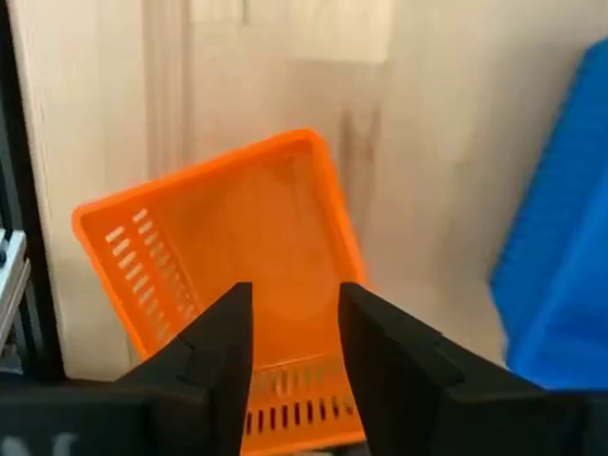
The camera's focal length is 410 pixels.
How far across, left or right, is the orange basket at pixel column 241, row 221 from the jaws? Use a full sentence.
Centering the tool tip on the orange basket at pixel column 241, row 221 calls for a sideways translation of 22 millimetres to the left.

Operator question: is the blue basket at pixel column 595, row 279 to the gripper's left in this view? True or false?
False.

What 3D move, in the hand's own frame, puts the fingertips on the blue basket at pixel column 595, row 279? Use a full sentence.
The fingertips will meet the blue basket at pixel column 595, row 279 after a gripper-frame move of 163 millimetres to the right, 43 millimetres down and 93 millimetres forward.

